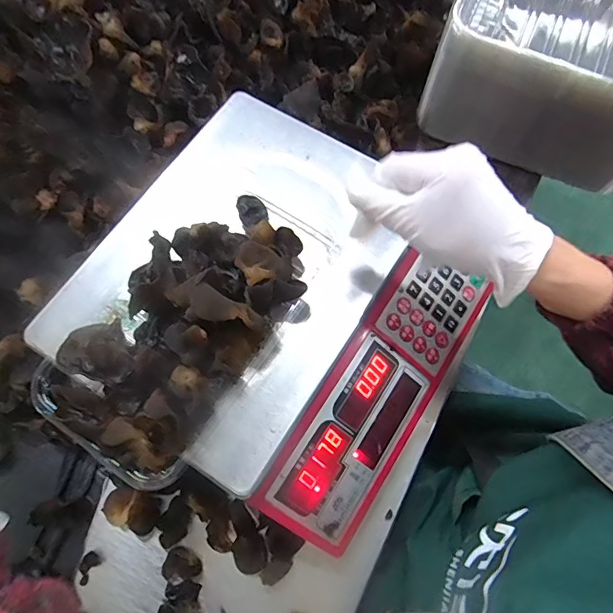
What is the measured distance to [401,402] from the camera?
0.396 metres

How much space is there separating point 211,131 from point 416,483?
39.2 cm

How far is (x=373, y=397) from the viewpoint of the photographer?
1.258 feet

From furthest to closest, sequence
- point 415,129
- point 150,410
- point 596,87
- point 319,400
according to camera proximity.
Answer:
point 415,129 > point 596,87 > point 319,400 > point 150,410

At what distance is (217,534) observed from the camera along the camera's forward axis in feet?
1.297

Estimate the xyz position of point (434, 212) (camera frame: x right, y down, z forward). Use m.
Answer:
(0.072, -0.053, 0.255)

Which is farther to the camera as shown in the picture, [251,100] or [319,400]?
[251,100]

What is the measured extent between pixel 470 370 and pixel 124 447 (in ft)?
1.340

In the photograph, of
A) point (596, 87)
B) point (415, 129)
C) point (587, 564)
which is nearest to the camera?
point (587, 564)

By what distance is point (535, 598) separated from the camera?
0.722 ft

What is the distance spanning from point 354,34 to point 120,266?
1.170 ft

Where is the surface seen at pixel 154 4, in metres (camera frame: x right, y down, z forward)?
(-0.160, -0.317, 0.472)

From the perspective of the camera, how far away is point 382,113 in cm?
48.7

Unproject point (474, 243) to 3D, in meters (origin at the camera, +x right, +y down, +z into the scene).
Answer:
(0.095, -0.036, 0.256)

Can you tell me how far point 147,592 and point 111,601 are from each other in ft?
0.105

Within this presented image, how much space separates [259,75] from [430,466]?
42.7 centimetres

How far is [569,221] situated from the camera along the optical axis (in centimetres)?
181.2

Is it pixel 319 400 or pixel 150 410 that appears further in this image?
pixel 319 400

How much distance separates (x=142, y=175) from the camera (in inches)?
17.81

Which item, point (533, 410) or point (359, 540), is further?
point (533, 410)

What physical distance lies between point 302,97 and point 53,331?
0.314 m

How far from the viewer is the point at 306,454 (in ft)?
1.173

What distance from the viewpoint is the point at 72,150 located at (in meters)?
0.432
